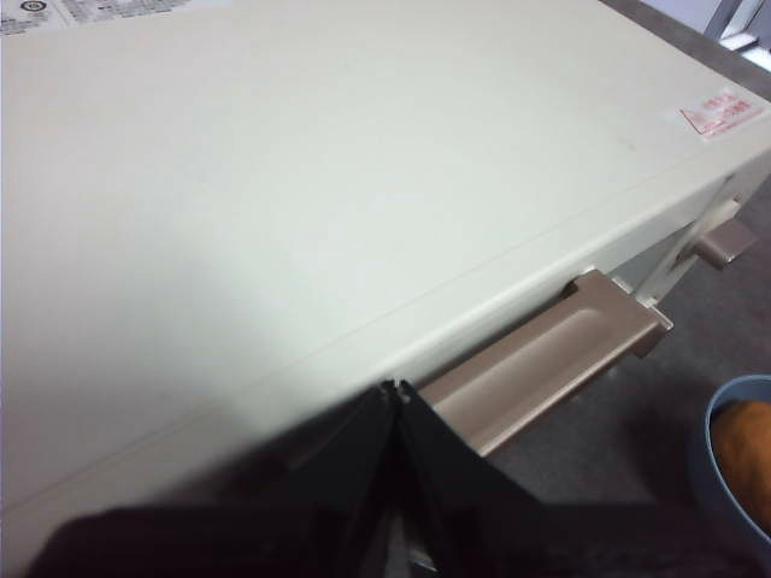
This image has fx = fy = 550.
1. How far in front of the end effector tip, along its axis, is the bar handle @ (541, 367) in inches?
The bar handle @ (541, 367): 1.4 inches.
2. Is the pointing axis of your fingers within 0.7 inches of the bar handle @ (541, 367)? (Y/N)
N.
